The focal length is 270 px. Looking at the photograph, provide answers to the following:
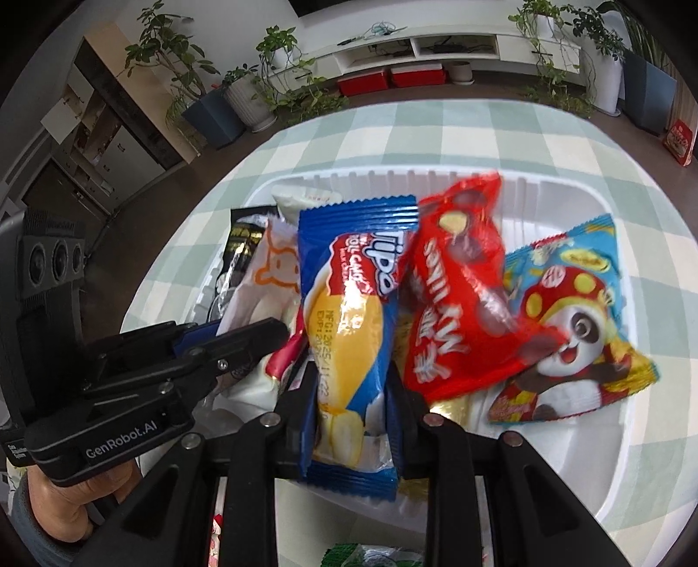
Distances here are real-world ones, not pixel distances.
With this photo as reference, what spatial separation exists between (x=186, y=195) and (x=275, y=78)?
1084mm

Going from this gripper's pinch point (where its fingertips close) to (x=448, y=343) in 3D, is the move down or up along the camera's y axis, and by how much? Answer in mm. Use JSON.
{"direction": "up", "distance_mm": 21}

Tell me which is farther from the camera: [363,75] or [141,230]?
[141,230]

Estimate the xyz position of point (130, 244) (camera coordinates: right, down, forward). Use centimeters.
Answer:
(-206.2, -54.1, 183.9)

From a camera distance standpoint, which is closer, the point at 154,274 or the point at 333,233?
the point at 333,233

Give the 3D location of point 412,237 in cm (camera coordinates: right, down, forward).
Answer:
(2.6, -2.7, 10.7)

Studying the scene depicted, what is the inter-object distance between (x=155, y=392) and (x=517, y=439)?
12.2cm

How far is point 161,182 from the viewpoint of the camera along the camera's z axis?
2.232m

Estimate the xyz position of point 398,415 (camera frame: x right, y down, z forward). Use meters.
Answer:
(0.016, 0.037, 0.081)

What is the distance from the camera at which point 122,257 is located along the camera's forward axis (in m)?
1.828

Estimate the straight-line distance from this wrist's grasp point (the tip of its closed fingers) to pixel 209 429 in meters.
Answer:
0.113

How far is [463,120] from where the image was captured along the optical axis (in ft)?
0.671

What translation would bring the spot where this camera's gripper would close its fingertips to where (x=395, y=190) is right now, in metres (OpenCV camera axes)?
(0.030, -0.113, 0.041)

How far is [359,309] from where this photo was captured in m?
0.099

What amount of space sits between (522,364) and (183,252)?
0.322m

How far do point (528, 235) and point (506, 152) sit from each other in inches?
3.77

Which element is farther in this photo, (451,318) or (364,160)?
(364,160)

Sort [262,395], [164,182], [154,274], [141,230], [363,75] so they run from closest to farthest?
[262,395] → [154,274] → [363,75] → [141,230] → [164,182]

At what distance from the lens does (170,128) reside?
1.711 meters

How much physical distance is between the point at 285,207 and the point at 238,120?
2217mm

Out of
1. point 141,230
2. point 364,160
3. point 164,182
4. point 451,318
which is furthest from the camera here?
point 164,182

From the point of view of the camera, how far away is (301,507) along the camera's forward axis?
0.114 m

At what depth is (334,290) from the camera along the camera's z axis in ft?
0.334

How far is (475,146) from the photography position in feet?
0.615

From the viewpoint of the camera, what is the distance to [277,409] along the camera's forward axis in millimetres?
83

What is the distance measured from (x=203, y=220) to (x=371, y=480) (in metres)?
0.307

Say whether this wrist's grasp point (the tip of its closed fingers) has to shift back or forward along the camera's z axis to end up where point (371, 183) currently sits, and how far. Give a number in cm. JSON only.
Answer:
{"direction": "forward", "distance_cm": 4.1}
